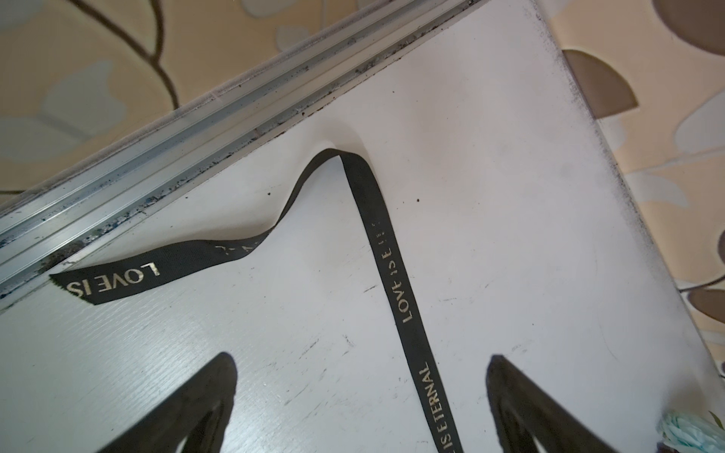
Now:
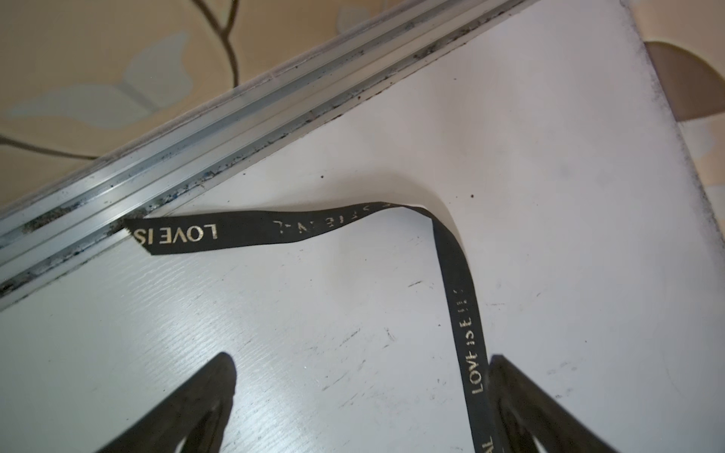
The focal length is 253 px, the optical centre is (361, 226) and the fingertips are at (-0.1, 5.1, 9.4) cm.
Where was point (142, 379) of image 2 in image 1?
[88, 421]
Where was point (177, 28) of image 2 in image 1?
[98, 57]
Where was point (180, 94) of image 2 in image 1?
[114, 120]
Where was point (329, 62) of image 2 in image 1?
[274, 78]
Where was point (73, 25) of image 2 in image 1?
out of view
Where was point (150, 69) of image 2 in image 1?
[73, 98]
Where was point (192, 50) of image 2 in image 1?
[119, 77]
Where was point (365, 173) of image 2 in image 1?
[312, 187]
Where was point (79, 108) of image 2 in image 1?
out of view
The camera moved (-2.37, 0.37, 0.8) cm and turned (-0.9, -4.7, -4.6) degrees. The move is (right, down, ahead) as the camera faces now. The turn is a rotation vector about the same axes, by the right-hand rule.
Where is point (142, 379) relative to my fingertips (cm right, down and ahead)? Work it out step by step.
Match in image 1: (88, 421)
Lens distortion: small
With the camera's turn undone = (88, 421) rotated by (0.9, 4.7, 4.6) degrees = (119, 380)
Parallax in x = 119 - 142 = -23 px
Pixels from centre = 119 - 361 = -242 px
Depth = (focal length × move right - pixels from centre × move ahead) / parallax = (253 × (-2.37) - (-242) × 0.8) / (-23) = (-599.61 - (-193.6)) / (-23) = -406.01 / (-23) = 17.7 cm
Right of the camera ≈ -15.4 cm
Down from the camera ≈ 10.0 cm
From the fingertips = (right, down, depth) - fingertips = (-15.4, 10.0, 17.7) - (-0.1, 5.1, 9.4) = (-15.3, 4.9, 8.3) cm
Between the fingers? no
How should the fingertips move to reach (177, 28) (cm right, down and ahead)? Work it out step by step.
Match in image 1: (98, 57)
Lens distortion: small
With the camera's turn undone = (98, 57) rotated by (0.9, 4.7, 4.6) degrees = (149, 46)
Parallax in x = 149 - 177 = -28 px
Pixels from centre = 149 - 361 = -212 px
Depth = (focal length × move right - pixels from centre × move ahead) / parallax = (253 × (-2.37) - (-212) × 0.8) / (-28) = (-599.61 - (-169.6)) / (-28) = -430.01 / (-28) = 15.4 cm
Right of the camera ≈ -11.3 cm
Down from the camera ≈ -11.3 cm
From the fingertips = (right, down, depth) - fingertips = (-11.3, -11.3, 15.4) - (-0.1, 5.1, 9.4) = (-11.2, -16.4, 6.0) cm
Between the fingers? no
